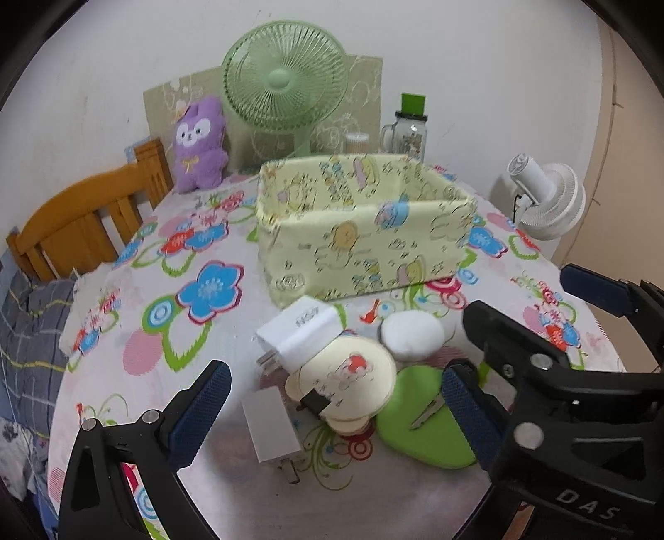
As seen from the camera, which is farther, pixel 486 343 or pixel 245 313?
pixel 245 313

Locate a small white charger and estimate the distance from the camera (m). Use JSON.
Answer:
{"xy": [270, 428], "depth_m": 0.131}

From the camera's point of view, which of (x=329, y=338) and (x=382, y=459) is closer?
(x=382, y=459)

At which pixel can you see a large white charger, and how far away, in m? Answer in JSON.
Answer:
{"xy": [299, 330], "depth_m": 0.191}

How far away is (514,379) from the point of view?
0.064 metres

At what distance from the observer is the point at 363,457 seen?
0.486ft

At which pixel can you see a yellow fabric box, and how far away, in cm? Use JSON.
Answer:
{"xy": [361, 233], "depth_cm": 19.3}

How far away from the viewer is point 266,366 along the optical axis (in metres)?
0.199

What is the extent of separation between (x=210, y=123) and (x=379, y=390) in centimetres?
58.0

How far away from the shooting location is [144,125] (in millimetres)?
408

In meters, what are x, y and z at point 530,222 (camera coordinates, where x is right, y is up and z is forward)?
(0.608, 0.211, 0.596)

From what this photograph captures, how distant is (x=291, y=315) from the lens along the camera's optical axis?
0.672ft

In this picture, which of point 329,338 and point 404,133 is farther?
point 404,133

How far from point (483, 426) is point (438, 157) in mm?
762

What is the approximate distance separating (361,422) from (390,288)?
14.6cm

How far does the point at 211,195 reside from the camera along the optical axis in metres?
0.455

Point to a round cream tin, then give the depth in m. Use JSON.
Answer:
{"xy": [347, 374], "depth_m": 0.181}

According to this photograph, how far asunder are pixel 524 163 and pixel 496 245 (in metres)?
0.459

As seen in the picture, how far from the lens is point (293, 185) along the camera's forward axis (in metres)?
0.300

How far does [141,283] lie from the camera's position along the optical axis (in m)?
0.275

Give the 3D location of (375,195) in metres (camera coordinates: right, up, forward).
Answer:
(0.057, 0.130, 0.332)
